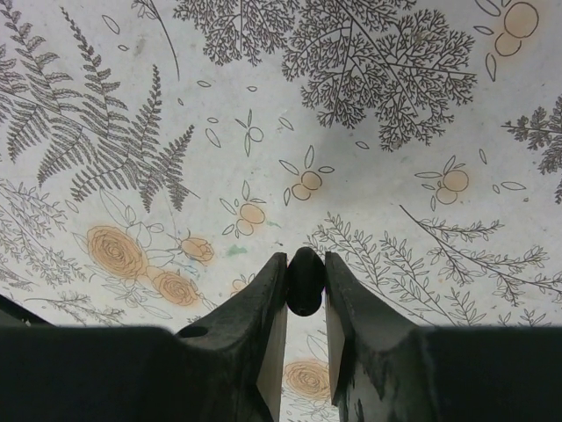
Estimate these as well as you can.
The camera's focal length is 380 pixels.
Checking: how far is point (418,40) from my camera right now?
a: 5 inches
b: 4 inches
a
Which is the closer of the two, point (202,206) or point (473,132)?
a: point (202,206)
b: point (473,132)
b
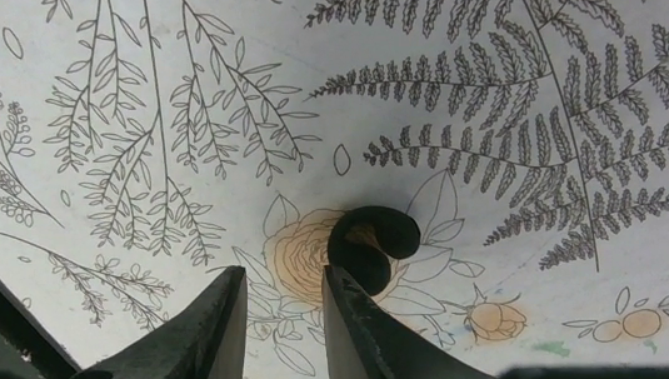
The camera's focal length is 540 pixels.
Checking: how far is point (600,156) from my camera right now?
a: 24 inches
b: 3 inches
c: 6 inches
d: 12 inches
c
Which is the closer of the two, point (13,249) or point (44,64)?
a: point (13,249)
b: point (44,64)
b
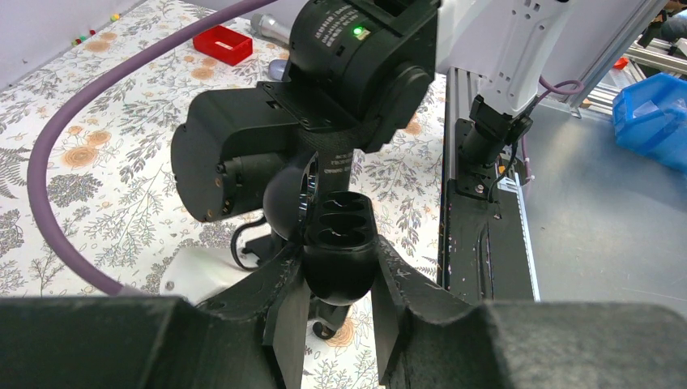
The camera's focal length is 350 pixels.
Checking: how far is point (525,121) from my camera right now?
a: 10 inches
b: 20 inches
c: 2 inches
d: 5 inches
b
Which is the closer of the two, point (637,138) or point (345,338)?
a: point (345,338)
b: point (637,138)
a
